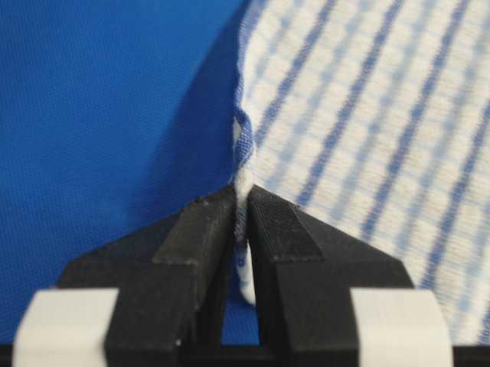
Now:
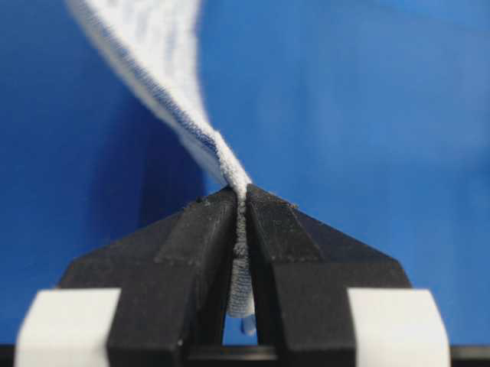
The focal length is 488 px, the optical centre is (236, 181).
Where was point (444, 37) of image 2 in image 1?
out of view
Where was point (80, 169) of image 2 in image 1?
out of view
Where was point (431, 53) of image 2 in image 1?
out of view
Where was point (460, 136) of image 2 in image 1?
out of view
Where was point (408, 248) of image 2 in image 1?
out of view
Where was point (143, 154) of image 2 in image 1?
out of view
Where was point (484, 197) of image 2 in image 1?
out of view
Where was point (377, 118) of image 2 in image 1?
out of view
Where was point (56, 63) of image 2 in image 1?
out of view
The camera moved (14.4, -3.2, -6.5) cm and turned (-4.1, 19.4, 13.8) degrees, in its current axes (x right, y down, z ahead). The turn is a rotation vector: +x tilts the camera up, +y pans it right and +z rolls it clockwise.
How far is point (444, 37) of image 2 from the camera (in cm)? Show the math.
In image 1: out of view, so can't triangulate
Depth ≈ 39.1 cm
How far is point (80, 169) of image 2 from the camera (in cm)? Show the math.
In image 1: out of view, so can't triangulate
Depth ≈ 28.0 cm
